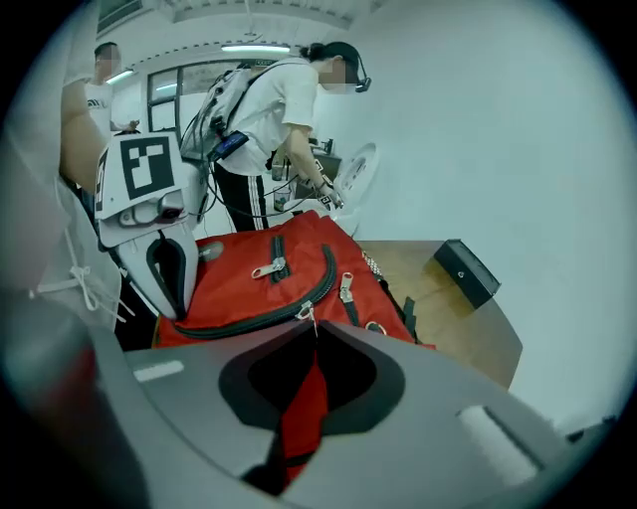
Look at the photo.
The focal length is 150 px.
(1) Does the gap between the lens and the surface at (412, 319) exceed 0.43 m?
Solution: Nope
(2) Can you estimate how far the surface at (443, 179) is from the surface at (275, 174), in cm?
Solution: Close to 244.6 cm.
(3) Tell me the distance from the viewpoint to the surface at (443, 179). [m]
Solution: 0.553 m from the camera.
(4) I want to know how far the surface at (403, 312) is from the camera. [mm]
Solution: Estimated at 277 mm.
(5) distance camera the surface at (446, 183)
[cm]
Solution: Its depth is about 54.2 cm.
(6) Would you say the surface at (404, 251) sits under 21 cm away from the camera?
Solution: Nope
